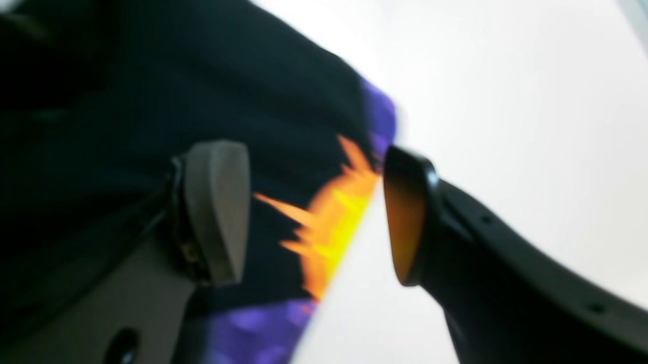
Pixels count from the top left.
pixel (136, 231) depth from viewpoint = 7.3 centimeters.
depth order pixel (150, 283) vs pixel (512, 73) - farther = Pixel (512, 73).
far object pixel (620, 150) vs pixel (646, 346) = Pixel (620, 150).
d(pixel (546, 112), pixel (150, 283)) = 36.4 centimeters.
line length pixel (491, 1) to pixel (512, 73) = 7.4 centimeters.
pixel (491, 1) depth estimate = 32.8 centimeters.
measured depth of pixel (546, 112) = 32.2 centimeters.
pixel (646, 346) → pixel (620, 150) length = 40.8 centimeters.
